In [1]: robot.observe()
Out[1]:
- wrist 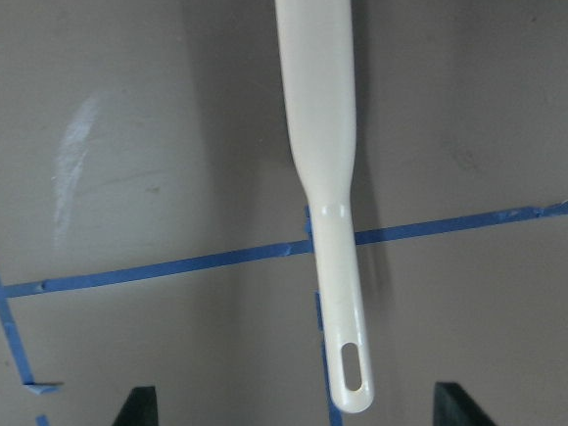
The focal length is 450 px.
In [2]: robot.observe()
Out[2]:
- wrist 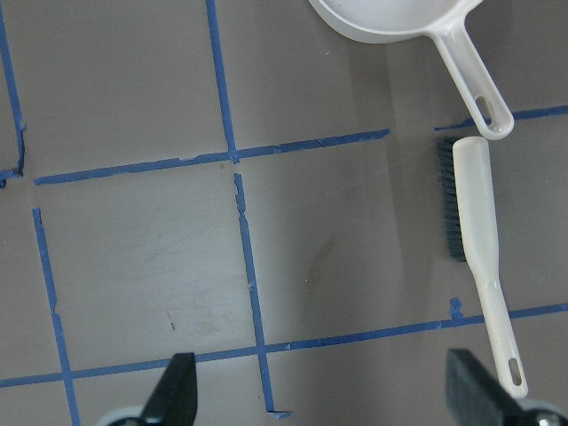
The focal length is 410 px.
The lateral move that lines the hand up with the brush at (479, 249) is 19 cm right.
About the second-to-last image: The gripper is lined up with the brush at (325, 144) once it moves 2 cm right and 10 cm up.
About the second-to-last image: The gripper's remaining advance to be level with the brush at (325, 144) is 10 cm.
